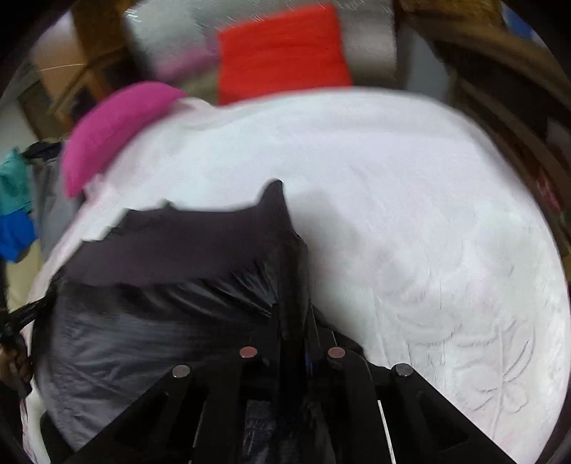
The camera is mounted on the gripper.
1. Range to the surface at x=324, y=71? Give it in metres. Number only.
0.498
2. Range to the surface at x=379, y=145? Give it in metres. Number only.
0.306
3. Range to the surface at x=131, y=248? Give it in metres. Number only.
0.209
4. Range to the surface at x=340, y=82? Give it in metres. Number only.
0.512
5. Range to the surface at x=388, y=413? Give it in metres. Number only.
0.056
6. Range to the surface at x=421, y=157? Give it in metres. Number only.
0.277
